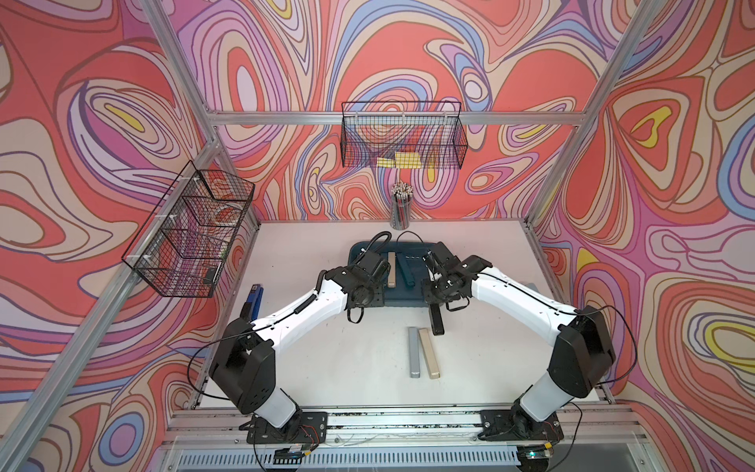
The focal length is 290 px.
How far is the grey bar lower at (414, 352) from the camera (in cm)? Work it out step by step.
Actual span ~ 14.5 cm
Opposite edges: (413, 326), (414, 378)
Apparent span = sqrt((414 - 413)**2 + (378 - 326)**2) = 52 px
Depth = focal length * actual span / apparent span = 290 * 14.5 / 52 = 80.9 cm
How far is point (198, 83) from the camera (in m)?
0.834
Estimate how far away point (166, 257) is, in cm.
70.5
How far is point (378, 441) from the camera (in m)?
0.736
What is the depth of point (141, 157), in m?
0.676
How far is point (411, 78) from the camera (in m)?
0.852
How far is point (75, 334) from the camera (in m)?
0.522
